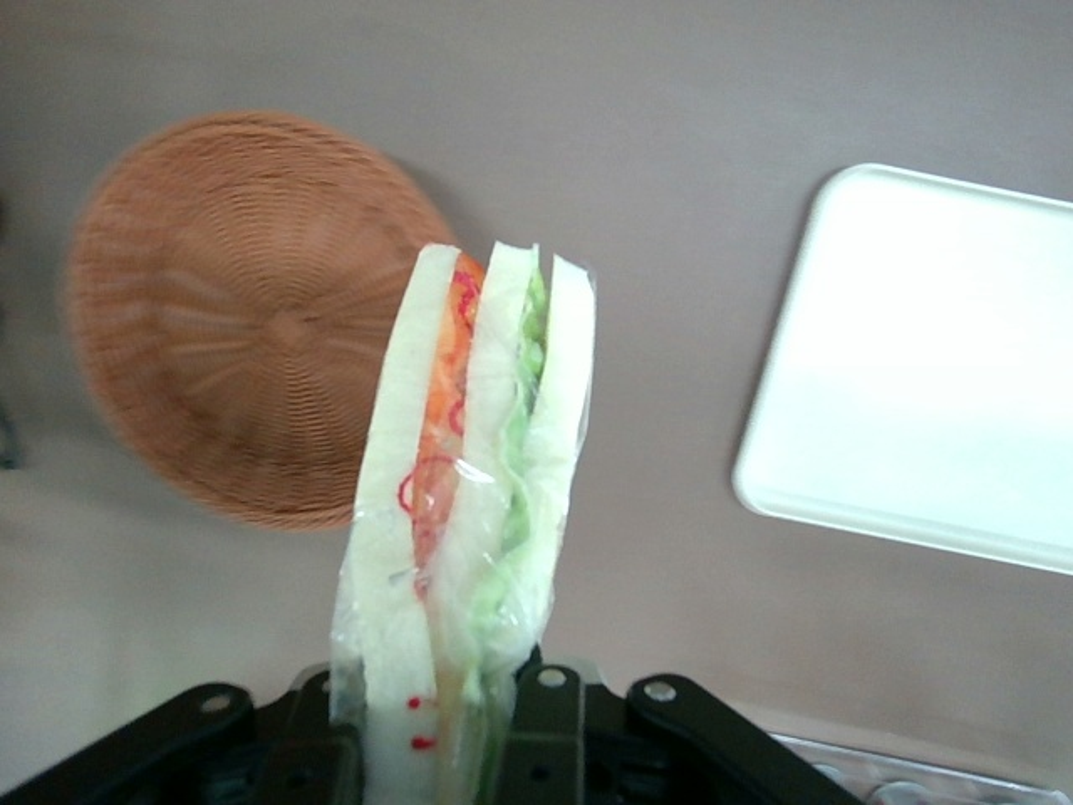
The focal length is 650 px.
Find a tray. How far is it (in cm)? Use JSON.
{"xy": [924, 361], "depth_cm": 47.7}
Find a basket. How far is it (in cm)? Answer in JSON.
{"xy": [235, 319], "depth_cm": 49.0}
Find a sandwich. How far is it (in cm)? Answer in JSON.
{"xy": [476, 488], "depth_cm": 12.8}
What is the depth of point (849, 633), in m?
0.553
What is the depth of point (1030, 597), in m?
0.532
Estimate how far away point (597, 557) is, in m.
0.547
